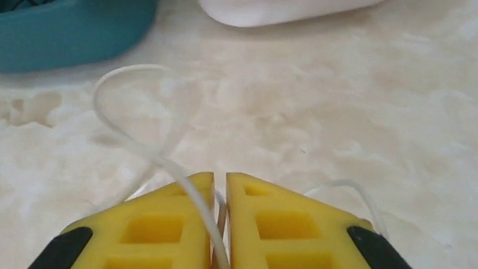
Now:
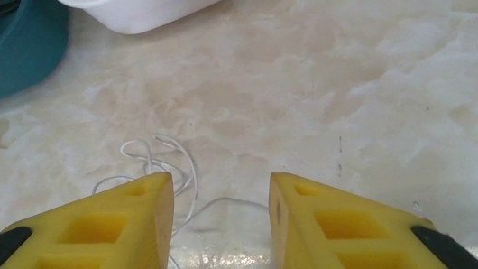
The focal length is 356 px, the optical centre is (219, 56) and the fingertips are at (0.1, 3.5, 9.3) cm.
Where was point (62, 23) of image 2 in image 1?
out of view
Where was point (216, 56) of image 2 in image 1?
[345, 73]
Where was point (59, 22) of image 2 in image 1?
out of view
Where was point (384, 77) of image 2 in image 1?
out of view
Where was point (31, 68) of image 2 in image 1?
[106, 37]
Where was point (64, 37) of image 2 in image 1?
[150, 14]
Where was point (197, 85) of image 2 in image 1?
[316, 103]
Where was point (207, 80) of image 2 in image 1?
[330, 100]
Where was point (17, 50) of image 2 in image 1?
[101, 8]
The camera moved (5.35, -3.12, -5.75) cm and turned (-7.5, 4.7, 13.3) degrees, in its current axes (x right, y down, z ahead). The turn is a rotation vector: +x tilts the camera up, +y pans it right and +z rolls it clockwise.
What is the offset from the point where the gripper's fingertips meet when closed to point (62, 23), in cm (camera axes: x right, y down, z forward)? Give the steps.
In image 1: out of view, so can't triangulate
Estimated depth ≈ 29.2 cm
Right of the camera = (x - centre x) * depth / focal length = (62 - 219) * 29.2 / 356 = -12.9 cm
Down from the camera = (y - centre y) * depth / focal length = (23 - 56) * 29.2 / 356 = -2.7 cm
From the fingertips = (right, down, depth) - fingertips = (-12.9, -2.7, 29.2) - (0.1, 3.5, 9.3) = (-13.0, -6.2, 19.9) cm
Between the fingers? no
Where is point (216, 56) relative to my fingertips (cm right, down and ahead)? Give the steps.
In image 1: (345, 73)
Lens distortion: small
Without the rotation = (345, 73) rotated by (7.5, -4.7, -13.3) degrees = (309, 1)
Parallax in x = 309 - 216 = 93 px
Pixels from centre = 309 - 219 = 90 px
Depth = (focal length * move right - pixels from centre * move ahead) / parallax = (356 * 5.35 - 90 * (-5.75)) / 93 = (1904.6 - (-517.5)) / 93 = 2422.1 / 93 = 26.0 cm
Right of the camera = (x - centre x) * depth / focal length = (216 - 219) * 26.0 / 356 = -0.2 cm
Down from the camera = (y - centre y) * depth / focal length = (56 - 56) * 26.0 / 356 = 0.0 cm
From the fingertips = (right, down, depth) - fingertips = (-0.2, 0.0, 26.0) - (0.1, 3.5, 9.3) = (-0.3, -3.5, 16.7) cm
Between the fingers? no
